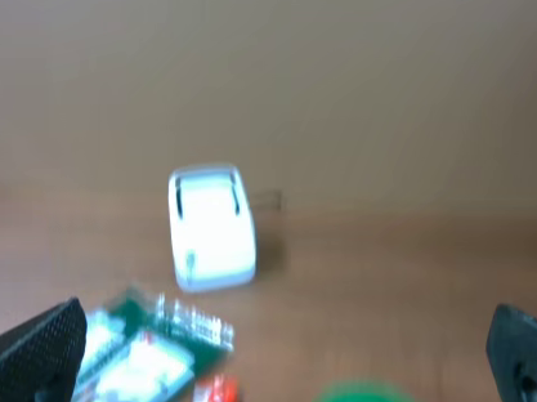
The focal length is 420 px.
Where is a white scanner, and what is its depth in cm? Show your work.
Location: (211, 222)
Endpoints: (171, 231), (252, 222)
Size in pixels = √((252 − 171)² + (231 − 222)²) = 81 px
Real size ≈ 8.7 cm
Distance from the camera = focal length × real size / size in pixels = 420 × 8.7 / 81 = 45.1 cm
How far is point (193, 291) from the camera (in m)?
0.442
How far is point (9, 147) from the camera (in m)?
0.697
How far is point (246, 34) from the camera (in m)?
0.574
